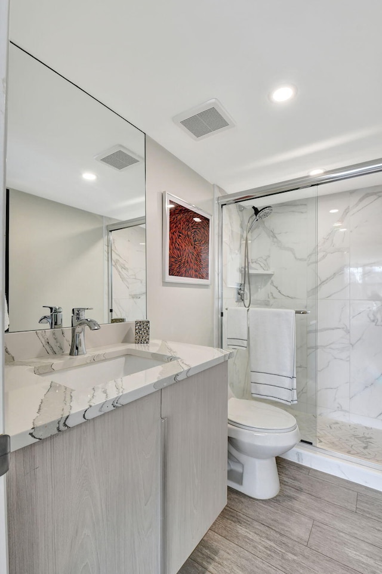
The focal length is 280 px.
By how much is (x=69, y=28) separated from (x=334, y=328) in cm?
277

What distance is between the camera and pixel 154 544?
85 centimetres

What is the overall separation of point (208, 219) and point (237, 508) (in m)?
1.93

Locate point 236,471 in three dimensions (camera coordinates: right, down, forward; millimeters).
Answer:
(278, 1125, 1691)

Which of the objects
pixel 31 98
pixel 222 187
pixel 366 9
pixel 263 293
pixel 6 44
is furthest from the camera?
pixel 222 187

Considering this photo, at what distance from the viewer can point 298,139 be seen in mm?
1723

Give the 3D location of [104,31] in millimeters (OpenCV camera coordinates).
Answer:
(-321, -944, 1024)

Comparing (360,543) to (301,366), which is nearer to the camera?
(360,543)

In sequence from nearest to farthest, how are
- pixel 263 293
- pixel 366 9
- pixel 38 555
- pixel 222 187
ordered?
1. pixel 38 555
2. pixel 366 9
3. pixel 263 293
4. pixel 222 187

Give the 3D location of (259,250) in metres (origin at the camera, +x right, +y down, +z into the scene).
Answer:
(0.53, -0.28, 2.12)

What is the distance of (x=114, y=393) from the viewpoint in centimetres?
73

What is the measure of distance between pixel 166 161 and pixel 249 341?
56.1 inches

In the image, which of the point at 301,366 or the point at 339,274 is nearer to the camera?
the point at 301,366

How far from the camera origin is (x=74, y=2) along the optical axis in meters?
0.92

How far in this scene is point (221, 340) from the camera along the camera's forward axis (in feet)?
7.72

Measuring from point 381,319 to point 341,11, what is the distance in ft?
7.34

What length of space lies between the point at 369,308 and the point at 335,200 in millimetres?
1053

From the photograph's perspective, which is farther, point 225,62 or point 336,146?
point 336,146

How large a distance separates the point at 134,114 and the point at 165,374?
135cm

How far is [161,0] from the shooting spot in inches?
35.9

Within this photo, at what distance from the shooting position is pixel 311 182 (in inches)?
74.9

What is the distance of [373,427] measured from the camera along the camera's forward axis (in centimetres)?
240

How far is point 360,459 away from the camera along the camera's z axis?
1811mm
